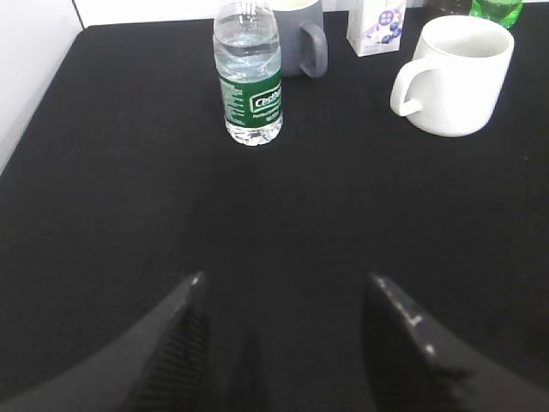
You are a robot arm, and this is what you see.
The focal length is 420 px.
For this image, is the camera closer to the spot at <162, 51> or not, when compared with the spot at <244, 150>? Yes or no?
no
Depth reading at the spot at <14, 202> (cm)?
Its depth is about 38.2 cm.
closer to camera: the spot at <241, 169> or the spot at <27, 316>?
The spot at <27, 316>, I think.
Say the depth of the spot at <63, 346>. Measure in cm.
The camera is 29.1 cm from the spot at <63, 346>.
the depth at the spot at <176, 233> (cm)?
The depth is 35.2 cm.
How far from the spot at <27, 316> is the spot at <176, 233> (cm)?
Best guess: 11.9 cm.
